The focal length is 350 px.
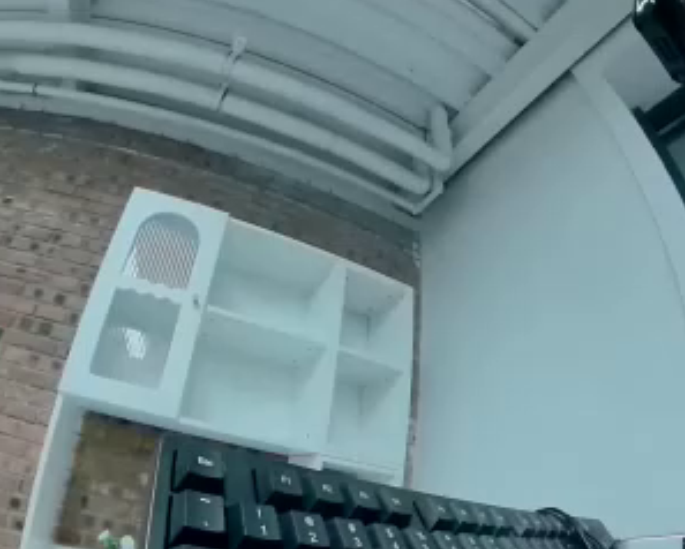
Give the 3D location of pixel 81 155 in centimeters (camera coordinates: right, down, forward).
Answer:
(-108.7, -60.4, 129.5)

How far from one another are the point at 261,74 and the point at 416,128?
905 millimetres

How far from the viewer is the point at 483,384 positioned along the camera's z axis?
1.303 meters

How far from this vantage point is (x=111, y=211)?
4.037ft

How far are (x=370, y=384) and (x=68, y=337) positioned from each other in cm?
110.5

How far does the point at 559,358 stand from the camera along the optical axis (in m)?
1.096

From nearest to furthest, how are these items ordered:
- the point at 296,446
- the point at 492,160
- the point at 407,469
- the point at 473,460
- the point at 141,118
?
the point at 296,446 → the point at 473,460 → the point at 407,469 → the point at 141,118 → the point at 492,160

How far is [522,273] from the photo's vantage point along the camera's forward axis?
136.9cm

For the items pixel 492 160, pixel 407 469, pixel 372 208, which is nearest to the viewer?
pixel 407 469

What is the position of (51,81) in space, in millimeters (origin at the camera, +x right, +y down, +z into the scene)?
(-1219, -999, 1239)

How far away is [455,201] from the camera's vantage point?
6.185 ft

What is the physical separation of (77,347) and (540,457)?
54.39 inches

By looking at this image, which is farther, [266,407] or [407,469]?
[407,469]

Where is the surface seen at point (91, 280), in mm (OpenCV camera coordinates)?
(-883, -28, 1055)

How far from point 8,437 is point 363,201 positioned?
1.902 metres

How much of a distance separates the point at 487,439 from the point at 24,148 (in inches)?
88.86

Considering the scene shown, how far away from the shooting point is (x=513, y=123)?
1.696m

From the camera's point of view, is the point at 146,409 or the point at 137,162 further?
the point at 137,162

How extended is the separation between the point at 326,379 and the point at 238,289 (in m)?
0.489

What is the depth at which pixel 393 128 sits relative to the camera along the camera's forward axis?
152.9cm

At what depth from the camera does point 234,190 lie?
157.0cm

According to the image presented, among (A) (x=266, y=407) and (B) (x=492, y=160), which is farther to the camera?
(B) (x=492, y=160)

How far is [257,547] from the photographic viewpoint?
8.7 cm
